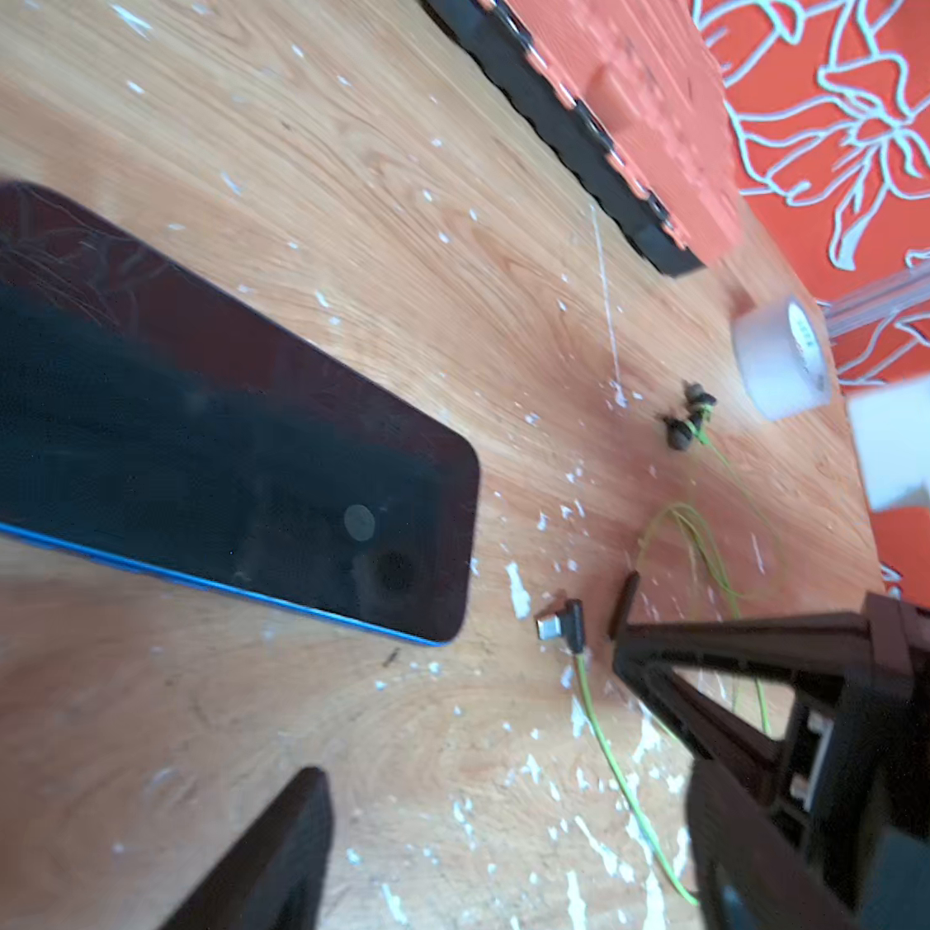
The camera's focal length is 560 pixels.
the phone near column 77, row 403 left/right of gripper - Left.
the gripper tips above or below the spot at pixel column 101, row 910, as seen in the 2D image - Above.
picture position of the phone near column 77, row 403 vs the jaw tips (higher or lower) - Higher.
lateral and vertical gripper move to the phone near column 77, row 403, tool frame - 3.7 in left, then 1.8 in up.
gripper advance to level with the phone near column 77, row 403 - 2.1 in.
